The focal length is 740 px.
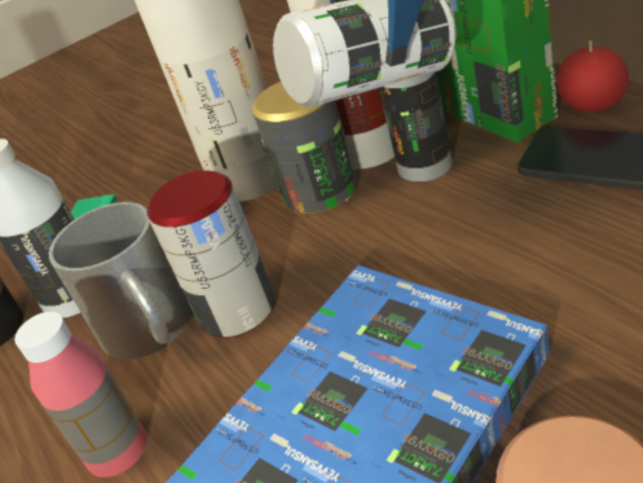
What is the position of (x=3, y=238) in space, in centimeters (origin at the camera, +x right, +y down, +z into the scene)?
(-26.4, -0.2, 61.1)

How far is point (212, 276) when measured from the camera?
1.793 ft

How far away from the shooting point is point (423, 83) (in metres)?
0.628

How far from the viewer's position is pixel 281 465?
1.495 feet

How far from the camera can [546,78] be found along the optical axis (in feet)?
2.239

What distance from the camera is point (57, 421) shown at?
0.483m

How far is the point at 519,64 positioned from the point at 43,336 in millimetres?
456

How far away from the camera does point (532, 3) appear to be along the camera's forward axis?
631 mm

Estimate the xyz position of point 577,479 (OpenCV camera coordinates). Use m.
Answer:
(0.133, 0.123, 0.394)

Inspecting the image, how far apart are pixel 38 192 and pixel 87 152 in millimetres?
319

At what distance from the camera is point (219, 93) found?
0.663 metres

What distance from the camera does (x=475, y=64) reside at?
2.247 ft

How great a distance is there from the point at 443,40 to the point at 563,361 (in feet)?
0.778

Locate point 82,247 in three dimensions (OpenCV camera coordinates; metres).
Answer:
(-0.197, 0.005, 0.608)

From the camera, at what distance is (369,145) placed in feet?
2.338

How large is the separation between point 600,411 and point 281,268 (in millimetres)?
285

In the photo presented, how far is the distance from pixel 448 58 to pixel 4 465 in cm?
44.1
